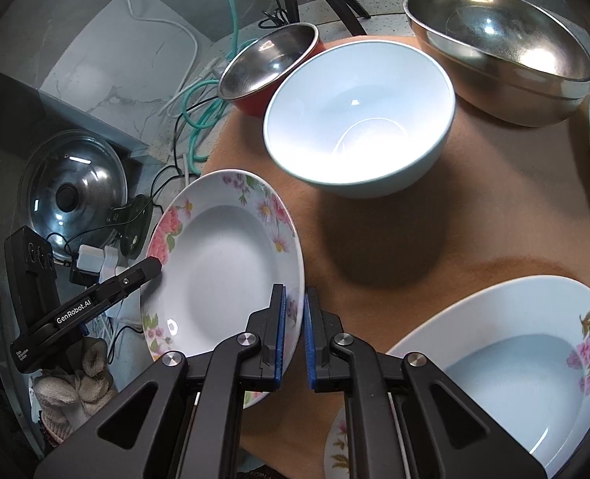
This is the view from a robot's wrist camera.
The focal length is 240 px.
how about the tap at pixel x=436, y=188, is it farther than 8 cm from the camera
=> No tap in view, so I can't say.
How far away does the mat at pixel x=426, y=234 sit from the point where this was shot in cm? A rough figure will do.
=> 13 cm or so.
